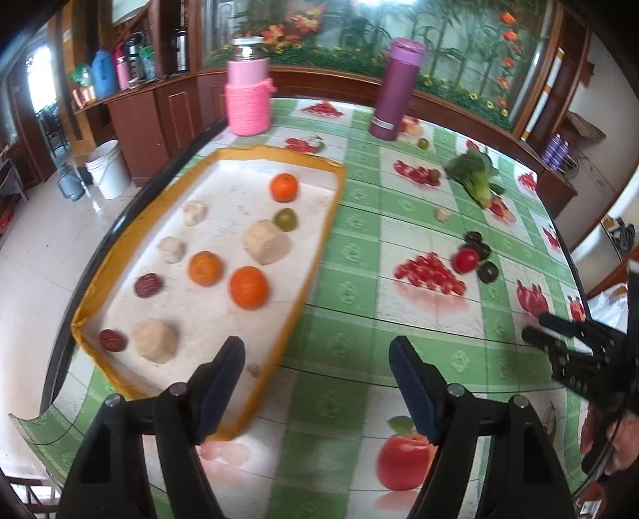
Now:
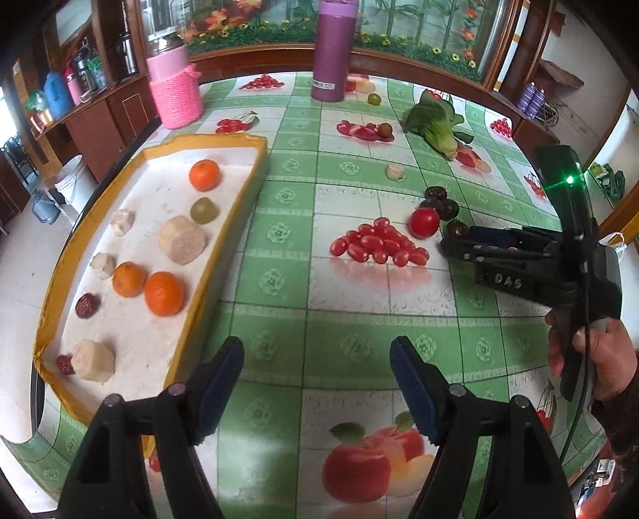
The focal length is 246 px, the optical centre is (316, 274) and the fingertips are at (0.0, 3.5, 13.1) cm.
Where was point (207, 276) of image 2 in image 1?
[305, 280]
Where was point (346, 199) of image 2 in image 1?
[405, 232]
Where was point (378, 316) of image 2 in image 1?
[429, 331]
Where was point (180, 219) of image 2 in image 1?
[270, 223]
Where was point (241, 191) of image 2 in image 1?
[328, 210]
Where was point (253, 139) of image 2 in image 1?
[334, 165]
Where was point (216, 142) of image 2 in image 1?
[295, 160]
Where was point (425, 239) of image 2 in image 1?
[464, 275]
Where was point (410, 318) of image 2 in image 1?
[451, 336]
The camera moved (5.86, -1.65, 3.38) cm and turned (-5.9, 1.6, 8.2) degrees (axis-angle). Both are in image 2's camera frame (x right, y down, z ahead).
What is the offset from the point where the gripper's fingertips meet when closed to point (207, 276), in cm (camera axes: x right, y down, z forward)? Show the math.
Match in image 1: (305, 280)
Lens distortion: too large to triangulate
Depth by eye ~ 14.2 cm
Right of the camera ~ -6.7 cm
Down from the camera ~ 0.1 cm
Offset = (right, down, depth) - fingertips = (-6.7, 0.1, 14.2) - (0.0, 3.5, 13.1) = (-6.7, -3.4, 1.1) cm
Between the fingers? no
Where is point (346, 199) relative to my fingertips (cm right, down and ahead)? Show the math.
Match in image 1: (405, 232)
Lens distortion: too large to triangulate
Depth by eye ~ 24.3 cm
Right of the camera ~ 3.2 cm
Down from the camera ~ -7.8 cm
Offset = (right, down, depth) - fingertips = (3.2, -7.8, 24.3) - (0.0, 3.5, 13.1) = (3.2, -11.3, 11.2) cm
Between the fingers? no
